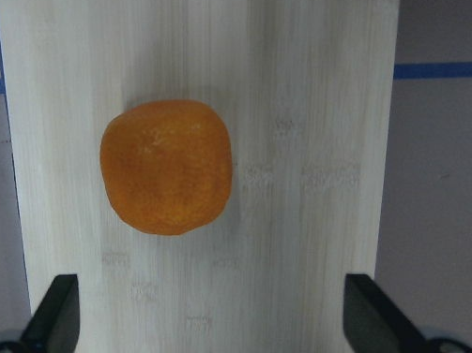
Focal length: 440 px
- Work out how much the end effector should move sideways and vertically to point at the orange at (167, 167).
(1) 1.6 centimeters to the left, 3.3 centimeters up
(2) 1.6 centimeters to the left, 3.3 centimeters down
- 1
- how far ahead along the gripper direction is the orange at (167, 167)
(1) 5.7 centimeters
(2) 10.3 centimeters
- 1
